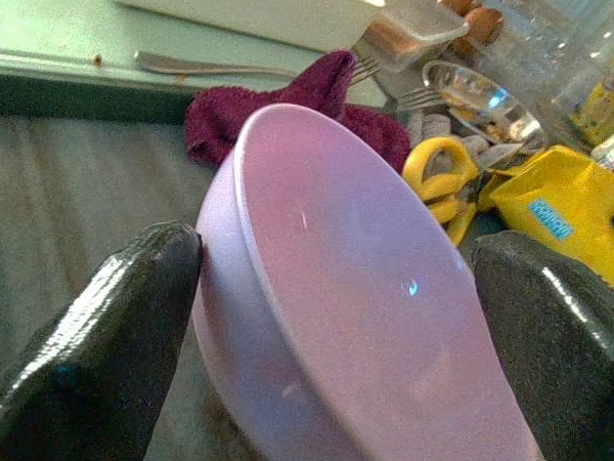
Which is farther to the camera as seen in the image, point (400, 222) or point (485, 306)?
point (400, 222)

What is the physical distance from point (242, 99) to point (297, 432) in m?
0.19

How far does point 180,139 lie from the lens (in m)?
0.23

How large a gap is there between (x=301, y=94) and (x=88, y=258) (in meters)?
0.14

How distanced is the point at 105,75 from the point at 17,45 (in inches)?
1.60

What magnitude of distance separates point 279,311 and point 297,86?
0.18m

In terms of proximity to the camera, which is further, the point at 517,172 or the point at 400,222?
the point at 517,172

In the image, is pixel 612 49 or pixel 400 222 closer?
pixel 400 222

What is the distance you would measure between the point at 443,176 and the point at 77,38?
0.727ft

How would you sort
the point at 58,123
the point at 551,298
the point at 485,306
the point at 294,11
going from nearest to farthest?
the point at 551,298
the point at 485,306
the point at 58,123
the point at 294,11

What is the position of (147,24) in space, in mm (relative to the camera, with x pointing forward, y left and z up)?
(256, 98, 127)

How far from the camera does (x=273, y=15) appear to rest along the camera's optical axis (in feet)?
0.91

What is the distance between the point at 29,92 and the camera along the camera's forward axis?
19.7 cm

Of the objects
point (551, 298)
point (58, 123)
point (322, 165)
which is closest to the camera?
point (551, 298)

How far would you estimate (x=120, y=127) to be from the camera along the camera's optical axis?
22.2cm

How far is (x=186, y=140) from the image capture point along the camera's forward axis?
0.751 feet

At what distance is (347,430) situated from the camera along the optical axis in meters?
0.08

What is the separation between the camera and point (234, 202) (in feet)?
0.32

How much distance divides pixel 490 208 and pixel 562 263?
259mm

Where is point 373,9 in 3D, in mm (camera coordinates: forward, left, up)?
(290, -47, 156)

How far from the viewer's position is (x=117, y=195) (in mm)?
194

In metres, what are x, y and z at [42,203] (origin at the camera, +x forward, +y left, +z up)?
(0.179, 0.113, 0.012)

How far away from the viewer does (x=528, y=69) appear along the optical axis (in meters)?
0.51
